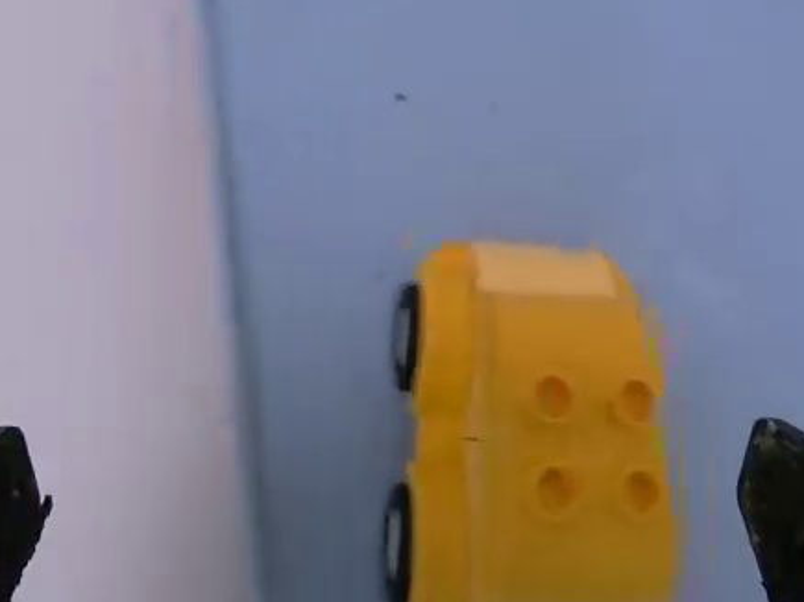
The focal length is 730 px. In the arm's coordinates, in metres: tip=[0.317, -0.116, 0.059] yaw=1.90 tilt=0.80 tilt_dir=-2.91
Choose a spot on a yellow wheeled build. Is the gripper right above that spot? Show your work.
Yellow wheeled build: pixel (527, 523)
Where the gripper would land: (352, 461)
Gap right in the image ≈ 0.028 m
Gap up in the image ≈ -0.011 m
Image right, in the arm's axes = (cos(yaw), sin(yaw)) = (cos(1.90), sin(1.90)) = (-0.323, 0.946)
Image up, in the arm's axes = (-sin(yaw), cos(yaw)) = (-0.946, -0.323)
Move = gap right · image right + gap up · image up = 0.028 · (-0.323, 0.946) + (-0.011) · (-0.946, -0.323) = (0.001, 0.030) m
Target = tip + move = (0.317, -0.116) + (0.001, 0.030) = (0.318, -0.086) m
Length of the move = √(0.001² + 0.030²) = 0.030 m
Lined up (within 0.02 m)? 0.030 ≥ 0.02, so no
